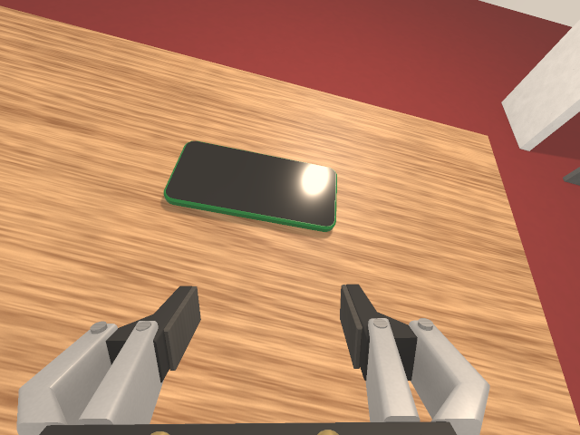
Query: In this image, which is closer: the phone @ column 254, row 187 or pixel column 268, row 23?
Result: phone @ column 254, row 187
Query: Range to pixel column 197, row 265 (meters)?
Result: 0.20
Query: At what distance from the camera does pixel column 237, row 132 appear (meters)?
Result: 0.27
